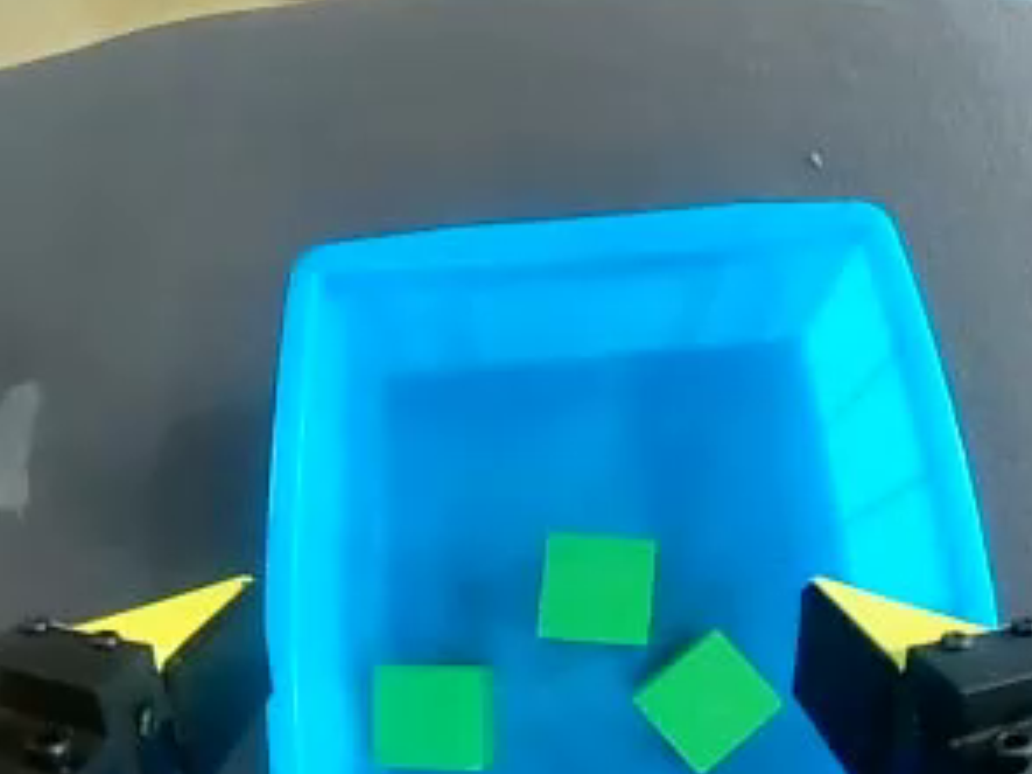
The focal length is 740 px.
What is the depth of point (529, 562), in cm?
22.3
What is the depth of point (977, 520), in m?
0.157
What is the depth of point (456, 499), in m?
0.232
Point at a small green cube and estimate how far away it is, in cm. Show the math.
Pixel: (592, 576)
Edges: (545, 585), (653, 594)
Span in pixels = sqrt((653 - 545)^2 + (594 - 585)^2) = 108 px
Physical span: about 2.9 cm
Distance = focal length * physical span / span in pixels = 740 * 2.9 / 108 = 19.9 cm
